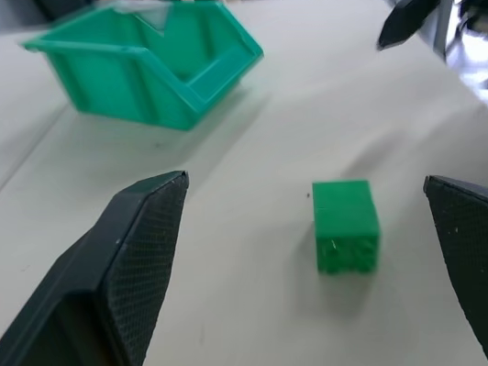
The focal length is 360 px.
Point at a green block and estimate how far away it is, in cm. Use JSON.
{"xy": [346, 215], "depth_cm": 18.3}
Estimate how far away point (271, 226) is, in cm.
22.5
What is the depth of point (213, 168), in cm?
28.2
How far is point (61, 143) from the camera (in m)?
0.34
